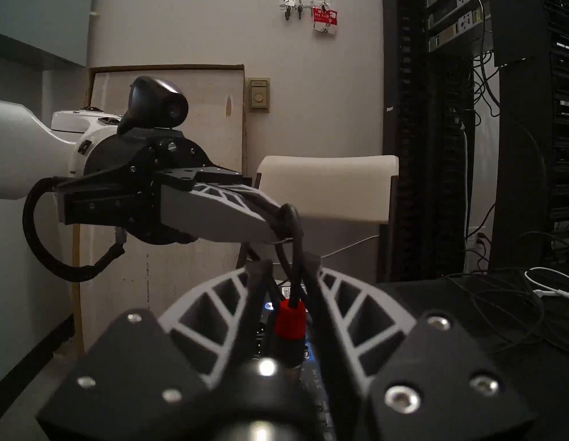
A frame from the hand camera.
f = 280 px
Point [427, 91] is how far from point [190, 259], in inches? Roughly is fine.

approx 43 in

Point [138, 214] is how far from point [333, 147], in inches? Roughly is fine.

approx 42 in

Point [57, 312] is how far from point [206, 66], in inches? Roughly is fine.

approx 50 in

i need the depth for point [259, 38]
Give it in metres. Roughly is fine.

About 1.03 m from the camera.

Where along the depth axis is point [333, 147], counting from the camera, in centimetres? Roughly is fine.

Estimated at 116 cm.

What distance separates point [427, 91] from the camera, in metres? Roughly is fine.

0.99 m from the camera.

